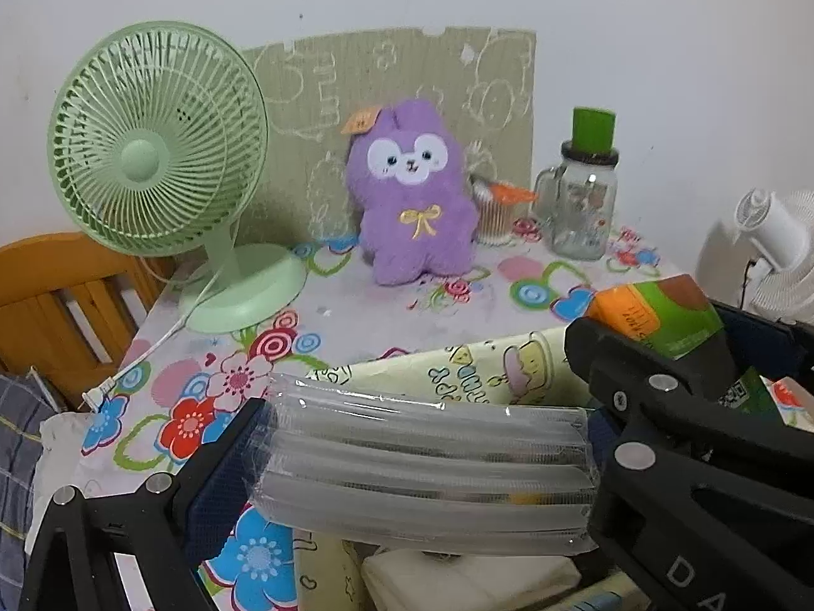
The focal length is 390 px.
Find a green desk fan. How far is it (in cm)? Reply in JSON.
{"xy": [158, 131], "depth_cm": 22.1}
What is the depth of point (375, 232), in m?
0.416
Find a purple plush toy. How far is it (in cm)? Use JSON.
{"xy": [406, 167], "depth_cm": 40.6}
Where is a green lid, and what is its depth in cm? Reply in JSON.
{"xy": [590, 125], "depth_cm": 37.8}
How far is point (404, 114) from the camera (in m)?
0.431
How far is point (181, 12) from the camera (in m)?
0.314
